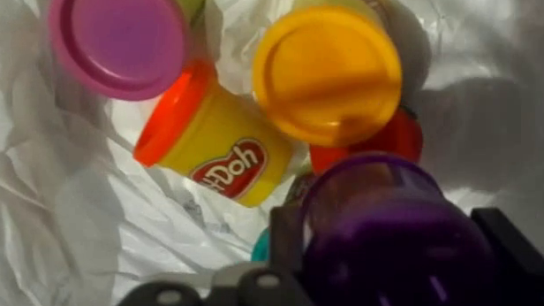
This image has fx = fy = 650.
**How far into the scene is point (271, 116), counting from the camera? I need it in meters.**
Maybe 0.230 m.

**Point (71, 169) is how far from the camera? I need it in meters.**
0.300 m or so.

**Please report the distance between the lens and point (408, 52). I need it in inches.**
Roughly 10.1 in.

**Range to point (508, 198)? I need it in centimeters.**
It's about 28.0 cm away.

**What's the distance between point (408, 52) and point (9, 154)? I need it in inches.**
Around 6.3 in.

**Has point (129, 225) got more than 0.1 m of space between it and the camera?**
yes

